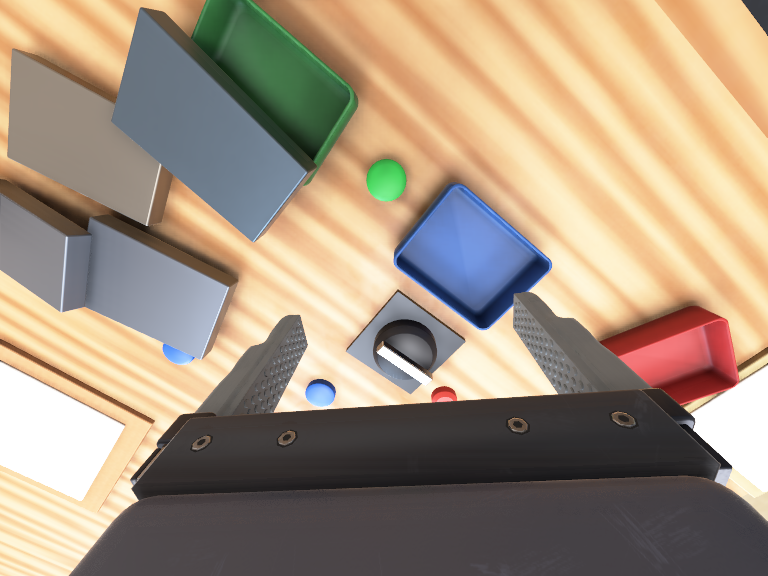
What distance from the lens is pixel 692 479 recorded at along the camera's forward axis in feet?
0.164

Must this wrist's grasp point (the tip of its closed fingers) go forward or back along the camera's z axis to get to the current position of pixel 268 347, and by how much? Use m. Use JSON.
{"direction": "back", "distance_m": 0.029}

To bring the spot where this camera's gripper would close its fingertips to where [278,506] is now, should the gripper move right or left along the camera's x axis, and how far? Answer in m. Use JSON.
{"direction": "left", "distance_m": 0.030}

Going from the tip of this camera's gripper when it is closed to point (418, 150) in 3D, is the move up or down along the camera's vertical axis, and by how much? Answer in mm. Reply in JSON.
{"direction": "up", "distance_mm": 151}

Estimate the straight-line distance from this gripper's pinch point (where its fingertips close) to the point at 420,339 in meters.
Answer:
0.187

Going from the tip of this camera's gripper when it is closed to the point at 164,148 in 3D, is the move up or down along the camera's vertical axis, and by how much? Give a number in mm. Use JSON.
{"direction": "up", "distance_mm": 138}

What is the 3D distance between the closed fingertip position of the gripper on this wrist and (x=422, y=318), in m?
0.199

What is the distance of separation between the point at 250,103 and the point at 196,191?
9.7 centimetres

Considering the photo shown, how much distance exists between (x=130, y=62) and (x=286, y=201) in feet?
0.479

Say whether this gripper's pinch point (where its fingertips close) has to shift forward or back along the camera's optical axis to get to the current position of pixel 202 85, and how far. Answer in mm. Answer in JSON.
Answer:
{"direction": "forward", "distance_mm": 66}

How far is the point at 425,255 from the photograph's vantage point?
33.5cm

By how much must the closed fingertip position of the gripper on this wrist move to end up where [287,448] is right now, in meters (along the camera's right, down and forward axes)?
(-0.032, 0.018, -0.096)

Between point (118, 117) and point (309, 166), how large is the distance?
0.167m

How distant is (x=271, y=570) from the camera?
45 millimetres

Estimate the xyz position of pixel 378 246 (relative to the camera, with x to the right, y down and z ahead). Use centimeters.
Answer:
(-0.6, -4.6, 33.7)

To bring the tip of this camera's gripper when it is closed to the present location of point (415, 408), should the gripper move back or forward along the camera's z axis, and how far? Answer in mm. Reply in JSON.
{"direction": "back", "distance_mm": 90}

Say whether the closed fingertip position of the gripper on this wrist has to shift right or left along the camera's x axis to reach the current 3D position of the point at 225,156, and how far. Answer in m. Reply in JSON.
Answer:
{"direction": "left", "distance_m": 0.144}

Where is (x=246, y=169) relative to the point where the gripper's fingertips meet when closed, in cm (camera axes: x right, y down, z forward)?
(-12.8, -11.8, 9.7)

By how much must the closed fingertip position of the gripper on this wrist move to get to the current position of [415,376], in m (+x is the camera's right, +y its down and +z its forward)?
(0.024, 0.082, 0.180)

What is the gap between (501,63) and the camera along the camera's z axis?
0.883 ft
